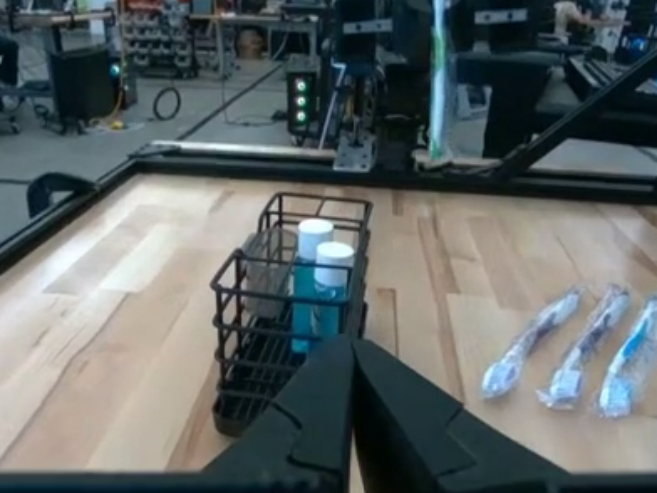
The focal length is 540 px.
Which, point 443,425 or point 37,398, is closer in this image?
point 443,425

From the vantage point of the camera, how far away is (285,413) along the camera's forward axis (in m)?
0.072

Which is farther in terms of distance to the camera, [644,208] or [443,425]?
[644,208]

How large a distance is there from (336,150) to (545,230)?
0.320 m

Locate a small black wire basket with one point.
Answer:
(284,314)

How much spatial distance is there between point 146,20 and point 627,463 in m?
4.624

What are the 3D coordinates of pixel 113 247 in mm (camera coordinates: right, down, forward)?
(-230, 1, 569)

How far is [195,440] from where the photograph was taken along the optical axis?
0.343m

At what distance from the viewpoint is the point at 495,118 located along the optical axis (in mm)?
1120

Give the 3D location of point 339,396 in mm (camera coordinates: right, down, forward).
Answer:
(2, 22, 78)

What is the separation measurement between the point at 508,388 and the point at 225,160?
0.553 m

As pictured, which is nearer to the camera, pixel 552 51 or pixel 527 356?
pixel 527 356

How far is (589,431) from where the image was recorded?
1.238 feet

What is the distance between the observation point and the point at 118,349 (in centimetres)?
41.9

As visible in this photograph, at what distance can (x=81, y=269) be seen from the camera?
524 mm

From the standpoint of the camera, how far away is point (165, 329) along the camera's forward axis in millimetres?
446

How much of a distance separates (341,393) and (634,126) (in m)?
0.848

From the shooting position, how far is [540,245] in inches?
25.21
